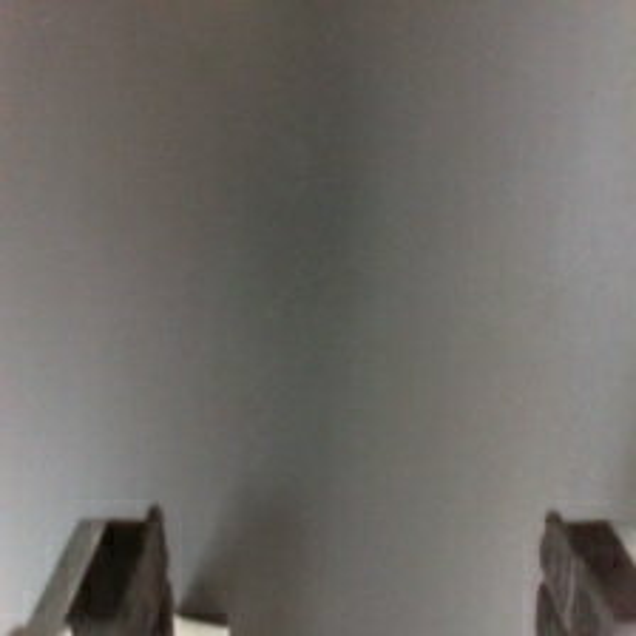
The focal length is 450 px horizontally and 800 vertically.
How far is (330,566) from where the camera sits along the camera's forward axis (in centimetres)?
16.4

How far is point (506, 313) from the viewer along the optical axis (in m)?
0.148

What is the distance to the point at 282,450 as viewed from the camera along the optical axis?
156mm

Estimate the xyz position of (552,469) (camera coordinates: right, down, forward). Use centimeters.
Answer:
(8.1, 3.1, 15.8)

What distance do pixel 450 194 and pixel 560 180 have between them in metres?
0.034

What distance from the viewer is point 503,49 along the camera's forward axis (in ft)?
0.435

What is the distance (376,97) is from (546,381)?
79 mm

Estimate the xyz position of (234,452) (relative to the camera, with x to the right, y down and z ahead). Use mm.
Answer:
(-31, 27, 155)

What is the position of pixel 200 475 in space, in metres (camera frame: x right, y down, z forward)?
(-0.043, 0.032, 0.157)

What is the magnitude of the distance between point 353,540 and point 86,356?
0.321 feet

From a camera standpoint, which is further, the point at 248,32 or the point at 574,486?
the point at 574,486

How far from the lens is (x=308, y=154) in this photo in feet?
0.451

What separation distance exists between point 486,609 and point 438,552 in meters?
0.024

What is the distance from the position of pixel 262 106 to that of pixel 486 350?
8.5cm

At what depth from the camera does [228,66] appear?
0.133 metres

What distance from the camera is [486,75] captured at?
0.439 feet

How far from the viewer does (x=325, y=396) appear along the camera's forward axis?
0.152m

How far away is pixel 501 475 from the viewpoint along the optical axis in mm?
158

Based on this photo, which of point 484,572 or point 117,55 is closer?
point 117,55

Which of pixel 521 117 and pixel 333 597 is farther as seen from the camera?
pixel 333 597

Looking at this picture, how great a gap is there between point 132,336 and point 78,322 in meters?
0.017
